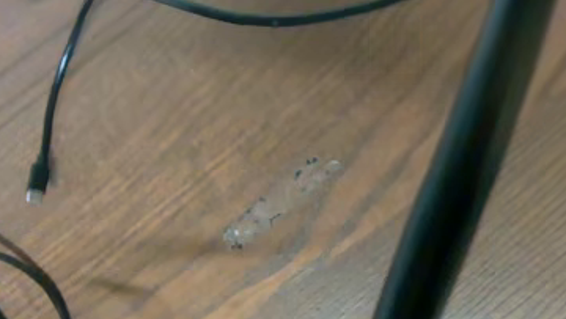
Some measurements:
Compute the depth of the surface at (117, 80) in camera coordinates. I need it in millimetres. ~341mm
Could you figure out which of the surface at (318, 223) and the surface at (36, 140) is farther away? the surface at (36, 140)
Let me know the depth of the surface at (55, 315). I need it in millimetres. ~330mm
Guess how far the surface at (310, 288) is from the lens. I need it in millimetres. ~288mm
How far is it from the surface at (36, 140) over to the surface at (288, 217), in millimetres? ~177mm
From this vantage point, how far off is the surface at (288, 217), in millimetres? ~297mm
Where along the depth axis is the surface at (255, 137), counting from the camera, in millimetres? ~310mm
